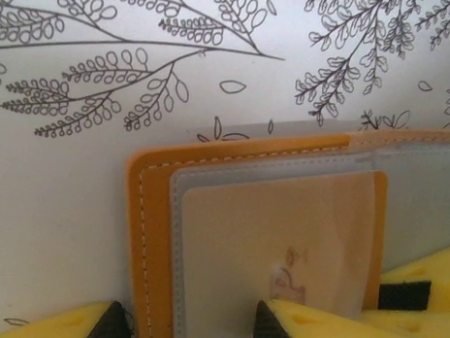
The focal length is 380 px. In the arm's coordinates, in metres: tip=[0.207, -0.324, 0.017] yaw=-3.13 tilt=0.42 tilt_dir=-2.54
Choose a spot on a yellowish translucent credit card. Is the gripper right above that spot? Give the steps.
Yellowish translucent credit card: pixel (285, 236)
Spot straight below the gripper: (190, 316)
Offset right in the picture ≈ 0.025 m
Offset up in the picture ≈ 0.019 m
Picture right, in the arm's axes = (cos(yaw), sin(yaw)) = (cos(-3.13), sin(-3.13)) = (-1.000, -0.012)
Picture up, in the arm's axes = (-sin(yaw), cos(yaw)) = (0.012, -1.000)
Move = offset right × picture right + offset up × picture up = 0.025 × (-1.000, -0.012) + 0.019 × (0.012, -1.000) = (-0.025, -0.019) m
New position = tip + move = (0.207, -0.324) + (-0.025, -0.019) = (0.182, -0.343) m
Distance to move = √((-0.025)² + (-0.019)²) = 0.031 m
Lined up (within 0.02 m)? 0.031 ≥ 0.02, so no
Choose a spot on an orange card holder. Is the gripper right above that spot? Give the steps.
Orange card holder: pixel (151, 236)
Spot straight below the gripper: (190, 316)
Offset right in the picture ≈ -0.009 m
Offset up in the picture ≈ 0.023 m
Picture right, in the arm's axes = (cos(yaw), sin(yaw)) = (cos(-3.13), sin(-3.13)) = (-1.000, -0.012)
Picture up, in the arm's axes = (-sin(yaw), cos(yaw)) = (0.012, -1.000)
Move = offset right × picture right + offset up × picture up = -0.009 × (-1.000, -0.012) + 0.023 × (0.012, -1.000) = (0.009, -0.023) m
New position = tip + move = (0.207, -0.324) + (0.009, -0.023) = (0.216, -0.347) m
Distance to move = √(0.009² + (-0.023)²) = 0.025 m
Lined up (within 0.02 m)? 0.025 ≥ 0.02, so no
